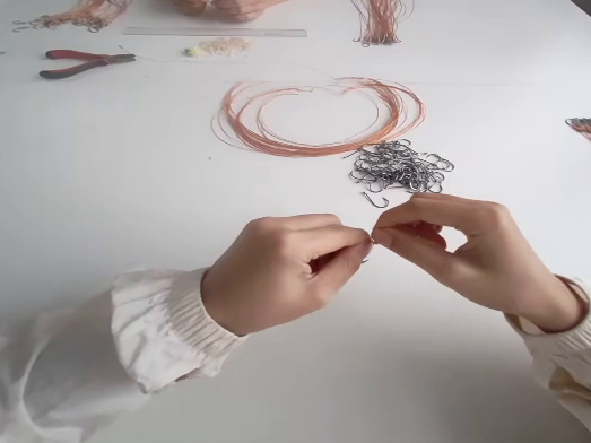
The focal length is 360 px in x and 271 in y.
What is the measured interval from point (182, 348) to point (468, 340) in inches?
8.92

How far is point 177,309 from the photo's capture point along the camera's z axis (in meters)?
0.236

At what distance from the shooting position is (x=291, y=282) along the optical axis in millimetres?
220

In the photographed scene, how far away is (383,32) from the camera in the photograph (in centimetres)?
56.6

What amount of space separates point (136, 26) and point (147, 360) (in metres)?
0.671

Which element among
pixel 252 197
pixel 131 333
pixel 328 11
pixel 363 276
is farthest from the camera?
pixel 328 11

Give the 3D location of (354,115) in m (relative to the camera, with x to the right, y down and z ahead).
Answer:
(0.082, -0.193, 0.458)

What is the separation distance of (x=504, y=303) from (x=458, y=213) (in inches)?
2.90

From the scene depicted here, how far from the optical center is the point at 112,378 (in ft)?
0.841

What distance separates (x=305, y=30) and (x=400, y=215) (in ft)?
1.849

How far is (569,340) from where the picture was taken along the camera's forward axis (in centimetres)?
21.6

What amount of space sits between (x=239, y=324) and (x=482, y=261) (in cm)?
14.9

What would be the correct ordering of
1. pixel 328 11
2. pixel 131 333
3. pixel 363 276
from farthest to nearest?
pixel 328 11 > pixel 363 276 > pixel 131 333

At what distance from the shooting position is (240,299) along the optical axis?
225mm

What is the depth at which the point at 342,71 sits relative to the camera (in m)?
0.535

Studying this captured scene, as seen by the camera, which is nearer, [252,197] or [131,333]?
[131,333]

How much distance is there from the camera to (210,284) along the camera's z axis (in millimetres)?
238

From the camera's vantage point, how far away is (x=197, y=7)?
549mm

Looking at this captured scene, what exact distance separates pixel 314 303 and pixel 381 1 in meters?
0.791

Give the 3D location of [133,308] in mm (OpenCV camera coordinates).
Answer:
(-88, 60, 238)

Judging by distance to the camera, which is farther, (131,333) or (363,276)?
(363,276)

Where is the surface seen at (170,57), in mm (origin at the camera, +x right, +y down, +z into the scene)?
(-199, -343, 534)
